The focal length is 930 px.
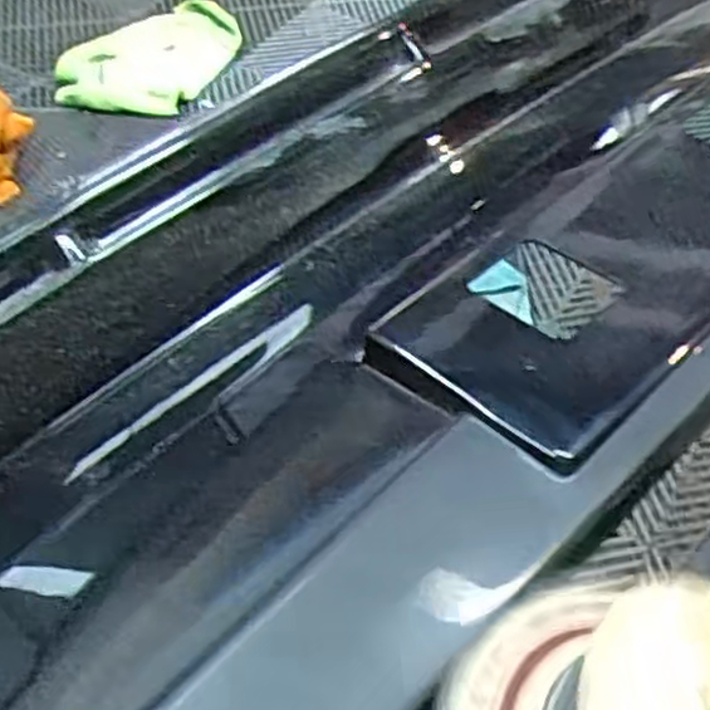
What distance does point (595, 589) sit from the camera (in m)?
0.34

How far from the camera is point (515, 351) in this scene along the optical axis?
1.383ft

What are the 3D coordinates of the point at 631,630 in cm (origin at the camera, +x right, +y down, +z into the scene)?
(6.2, 6.2, 21.3)

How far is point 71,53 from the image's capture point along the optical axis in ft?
4.21

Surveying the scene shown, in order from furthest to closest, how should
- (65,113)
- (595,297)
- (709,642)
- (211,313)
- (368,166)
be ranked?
1. (65,113)
2. (368,166)
3. (211,313)
4. (595,297)
5. (709,642)

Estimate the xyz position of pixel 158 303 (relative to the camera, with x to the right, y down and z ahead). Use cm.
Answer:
(-10.1, -2.7, 47.9)

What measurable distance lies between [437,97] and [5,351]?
0.30m

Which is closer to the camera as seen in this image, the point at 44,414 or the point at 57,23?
the point at 44,414

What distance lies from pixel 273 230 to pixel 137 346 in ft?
0.33

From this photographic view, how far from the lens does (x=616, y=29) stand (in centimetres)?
65.5

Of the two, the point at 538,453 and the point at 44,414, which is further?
the point at 44,414

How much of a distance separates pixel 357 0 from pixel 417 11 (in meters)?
0.91

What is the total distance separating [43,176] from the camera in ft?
3.75

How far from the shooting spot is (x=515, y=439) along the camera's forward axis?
0.39 m

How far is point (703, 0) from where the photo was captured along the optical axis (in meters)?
0.72

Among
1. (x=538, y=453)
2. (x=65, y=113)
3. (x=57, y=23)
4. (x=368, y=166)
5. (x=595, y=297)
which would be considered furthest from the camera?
(x=57, y=23)

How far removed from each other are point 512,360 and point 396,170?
0.19 m

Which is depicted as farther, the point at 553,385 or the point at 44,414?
the point at 44,414

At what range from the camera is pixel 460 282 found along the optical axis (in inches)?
17.97

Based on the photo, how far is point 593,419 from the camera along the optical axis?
39.4cm

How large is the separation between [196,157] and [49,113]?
81.6 cm

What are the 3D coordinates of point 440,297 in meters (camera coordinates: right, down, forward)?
(0.041, -0.028, 0.449)

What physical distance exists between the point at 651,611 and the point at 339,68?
0.40 meters
